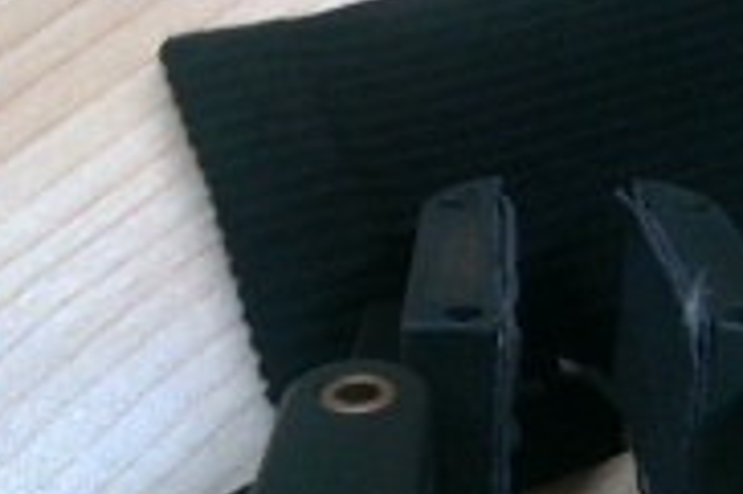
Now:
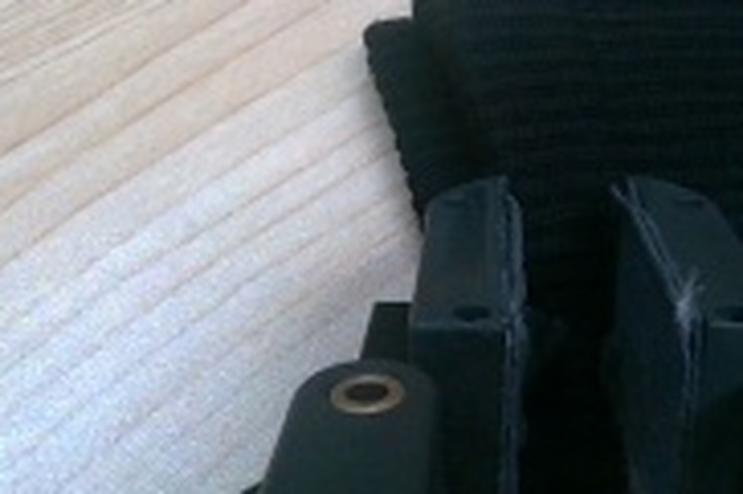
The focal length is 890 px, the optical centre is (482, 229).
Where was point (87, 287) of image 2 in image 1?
out of view
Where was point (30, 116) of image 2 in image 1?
out of view
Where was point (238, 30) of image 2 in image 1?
[49, 46]
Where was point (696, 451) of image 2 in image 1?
on the gripper
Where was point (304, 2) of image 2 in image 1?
[117, 11]
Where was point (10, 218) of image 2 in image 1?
out of view
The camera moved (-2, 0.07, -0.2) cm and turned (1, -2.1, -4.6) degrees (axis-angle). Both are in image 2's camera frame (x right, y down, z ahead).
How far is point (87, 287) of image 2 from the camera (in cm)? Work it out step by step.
Match in image 1: out of view, so can't triangulate
Depth ≈ 11.8 cm
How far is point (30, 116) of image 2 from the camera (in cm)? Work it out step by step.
Match in image 1: out of view, so can't triangulate
Depth ≈ 12.9 cm
